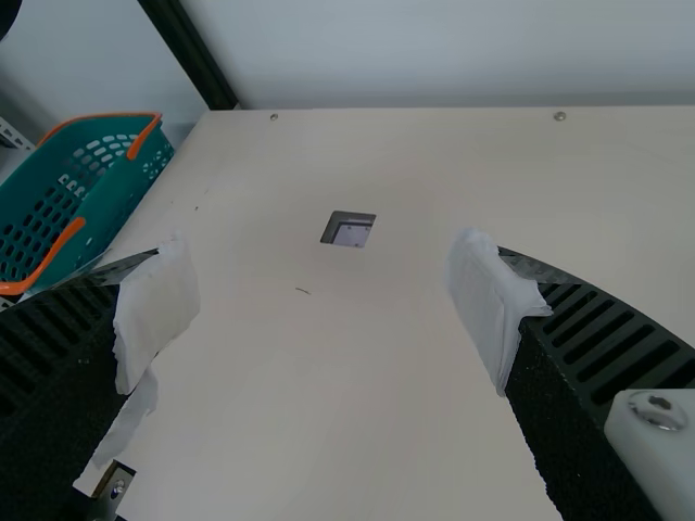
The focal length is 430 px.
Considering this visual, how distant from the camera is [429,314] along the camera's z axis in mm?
440

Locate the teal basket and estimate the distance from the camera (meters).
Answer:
[125, 207], 0.698 meters

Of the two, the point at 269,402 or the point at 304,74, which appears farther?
the point at 304,74

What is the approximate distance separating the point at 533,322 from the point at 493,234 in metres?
0.405

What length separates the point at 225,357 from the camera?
1.613 feet

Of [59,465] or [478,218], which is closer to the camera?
[59,465]

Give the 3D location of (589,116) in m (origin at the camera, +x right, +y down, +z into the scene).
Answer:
(0.290, -0.173, 0.509)

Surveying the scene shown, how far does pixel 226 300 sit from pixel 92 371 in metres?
0.473

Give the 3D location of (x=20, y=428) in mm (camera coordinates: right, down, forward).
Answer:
(-48, 25, 62)

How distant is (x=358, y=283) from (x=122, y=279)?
1.324ft

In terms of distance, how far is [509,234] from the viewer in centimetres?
45.8

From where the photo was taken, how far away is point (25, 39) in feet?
2.932

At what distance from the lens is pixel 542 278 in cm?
8.9

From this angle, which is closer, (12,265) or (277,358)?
(277,358)

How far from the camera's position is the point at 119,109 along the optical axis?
983 millimetres

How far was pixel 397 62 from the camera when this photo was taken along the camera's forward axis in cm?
61.7

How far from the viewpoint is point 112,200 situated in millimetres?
674

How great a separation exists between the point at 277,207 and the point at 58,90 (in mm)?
808
